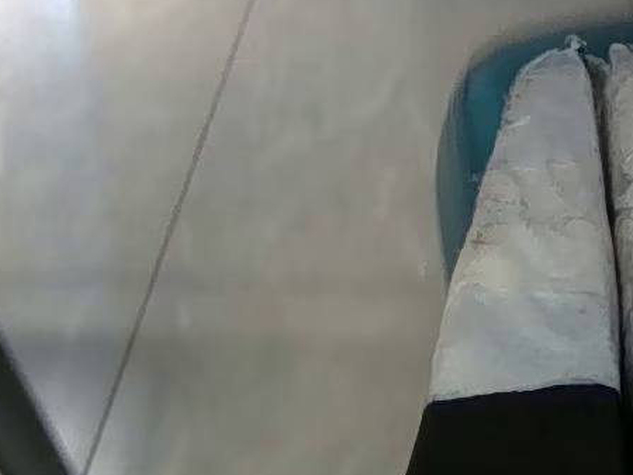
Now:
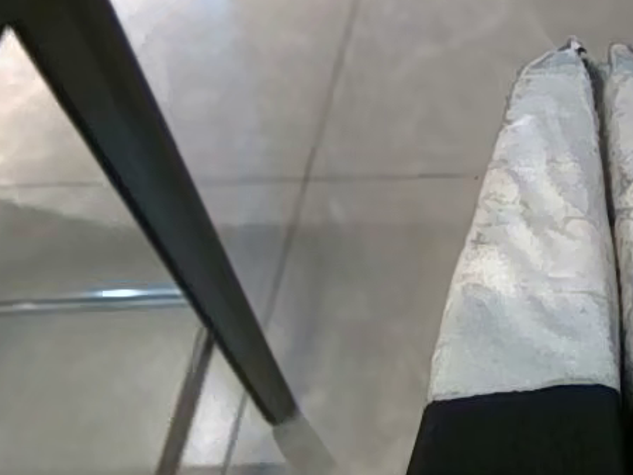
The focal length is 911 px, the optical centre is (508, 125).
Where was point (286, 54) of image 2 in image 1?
[142, 130]
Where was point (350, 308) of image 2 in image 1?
[193, 439]
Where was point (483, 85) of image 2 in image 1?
[357, 179]
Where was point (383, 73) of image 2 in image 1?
[249, 159]
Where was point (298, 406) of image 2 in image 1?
out of view
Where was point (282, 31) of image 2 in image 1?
[139, 103]
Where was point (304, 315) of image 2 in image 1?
[138, 446]
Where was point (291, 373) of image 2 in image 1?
out of view
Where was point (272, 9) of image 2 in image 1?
[130, 76]
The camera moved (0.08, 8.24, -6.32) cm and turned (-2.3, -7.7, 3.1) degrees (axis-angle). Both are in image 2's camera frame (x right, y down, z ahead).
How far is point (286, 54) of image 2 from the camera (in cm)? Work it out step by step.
In image 1: (142, 130)
Lens distortion: small
Without the rotation = (142, 130) rotated by (2.3, 7.7, -3.1) degrees = (277, 110)
Shift in y = 110 − 54 = 56 px
Pixels from centre = 110 − 125 = -15 px
Depth = (focal length × move down − pixels from centre × move ahead) ÷ shift = (911 × 8.24 − (-15) × (-6.32)) ÷ 56 = (7506.64 − 94.8) ÷ 56 = 7411.84 ÷ 56 = 132.4 cm
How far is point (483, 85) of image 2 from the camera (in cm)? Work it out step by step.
In image 1: (357, 179)
Lens distortion: small
Without the rotation = (357, 179) rotated by (2.3, 7.7, -3.1) degrees = (483, 147)
Shift in y = 147 − 85 = 62 px
Pixels from centre = 147 − 125 = 22 px
Depth = (focal length × move down − pixels from centre × move ahead) ÷ shift = (911 × 8.24 − 22 × (-6.32)) ÷ 62 = (7506.64 − (-139.04)) ÷ 62 = 7645.68 ÷ 62 = 123.3 cm
